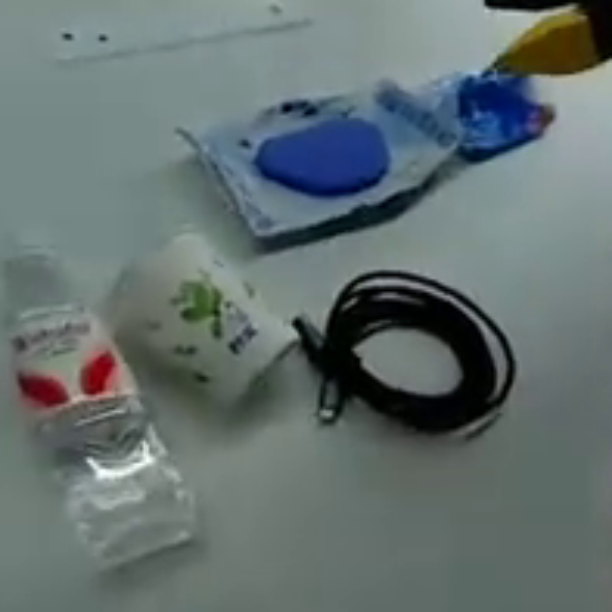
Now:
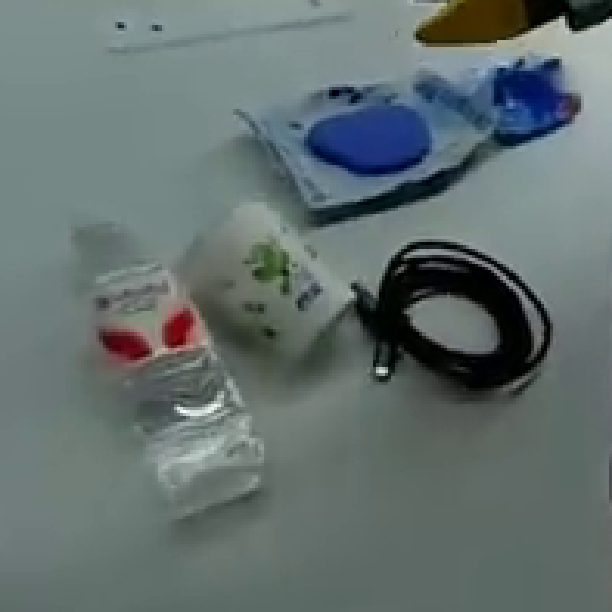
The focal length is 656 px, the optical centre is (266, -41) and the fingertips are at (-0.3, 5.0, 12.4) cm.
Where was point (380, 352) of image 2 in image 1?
[326, 393]
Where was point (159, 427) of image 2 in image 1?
[79, 476]
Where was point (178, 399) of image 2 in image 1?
[93, 451]
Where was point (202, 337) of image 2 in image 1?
[125, 383]
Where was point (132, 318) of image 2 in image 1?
[49, 362]
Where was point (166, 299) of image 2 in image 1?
[86, 341]
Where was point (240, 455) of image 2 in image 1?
[167, 507]
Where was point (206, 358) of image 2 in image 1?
[128, 407]
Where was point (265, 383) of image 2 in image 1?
[199, 427]
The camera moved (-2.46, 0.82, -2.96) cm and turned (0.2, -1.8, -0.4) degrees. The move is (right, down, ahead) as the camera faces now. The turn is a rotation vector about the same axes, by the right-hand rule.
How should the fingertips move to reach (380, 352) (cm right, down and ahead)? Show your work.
In image 1: (326, 393)
Lens distortion: too large to triangulate
Depth ~ 31.8 cm
Right of the camera ~ 6.4 cm
Down from the camera ~ 22.2 cm
Offset = (right, down, depth) - fingertips = (6.4, 22.2, 31.8) - (-0.3, 5.0, 12.4) = (6.7, 17.2, 19.4) cm
Between the fingers? no
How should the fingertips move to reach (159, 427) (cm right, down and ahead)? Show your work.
In image 1: (79, 476)
Lens distortion: too large to triangulate
Depth ~ 23.4 cm
Right of the camera ~ -4.7 cm
Down from the camera ~ 20.8 cm
Offset = (right, down, depth) - fingertips = (-4.7, 20.8, 23.4) - (-0.3, 5.0, 12.4) = (-4.4, 15.8, 11.0) cm
Between the fingers? no
